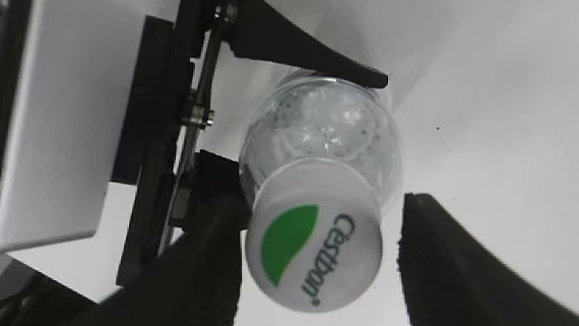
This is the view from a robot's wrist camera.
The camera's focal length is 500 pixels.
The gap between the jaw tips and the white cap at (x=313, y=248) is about 0.011 meters.
